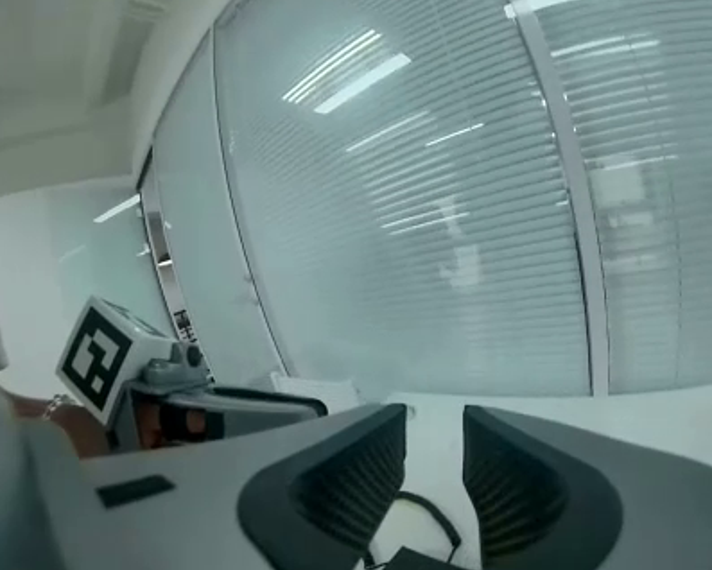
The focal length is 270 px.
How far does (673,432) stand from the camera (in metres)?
0.209

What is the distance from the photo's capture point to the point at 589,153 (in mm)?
323

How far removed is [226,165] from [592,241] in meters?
1.232

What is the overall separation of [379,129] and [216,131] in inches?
31.99

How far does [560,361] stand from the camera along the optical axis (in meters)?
0.452

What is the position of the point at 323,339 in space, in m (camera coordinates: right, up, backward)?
(-0.111, -0.181, -0.925)

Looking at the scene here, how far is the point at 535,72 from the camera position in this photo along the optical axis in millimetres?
345

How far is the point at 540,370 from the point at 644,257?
324 mm

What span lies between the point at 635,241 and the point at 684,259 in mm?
102

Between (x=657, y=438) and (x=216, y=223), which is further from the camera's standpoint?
(x=216, y=223)

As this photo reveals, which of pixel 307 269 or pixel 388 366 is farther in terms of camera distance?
pixel 307 269

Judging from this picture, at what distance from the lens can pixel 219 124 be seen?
1033 mm

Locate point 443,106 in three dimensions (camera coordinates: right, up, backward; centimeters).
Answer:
(16.3, 37.6, -48.2)

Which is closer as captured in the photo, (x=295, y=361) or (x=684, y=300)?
(x=684, y=300)

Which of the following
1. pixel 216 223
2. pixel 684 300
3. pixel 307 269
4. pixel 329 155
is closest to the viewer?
pixel 684 300

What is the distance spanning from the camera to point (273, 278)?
102.3 centimetres

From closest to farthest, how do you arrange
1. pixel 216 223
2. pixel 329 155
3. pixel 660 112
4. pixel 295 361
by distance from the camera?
pixel 660 112 → pixel 329 155 → pixel 295 361 → pixel 216 223

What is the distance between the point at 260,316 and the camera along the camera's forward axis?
43.96 inches

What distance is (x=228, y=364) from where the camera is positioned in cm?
160.6

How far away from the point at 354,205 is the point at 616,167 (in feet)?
1.943

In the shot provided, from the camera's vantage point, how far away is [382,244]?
26.48 inches

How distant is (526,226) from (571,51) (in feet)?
1.158

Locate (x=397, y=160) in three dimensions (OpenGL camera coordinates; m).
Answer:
(0.084, 0.287, -0.587)
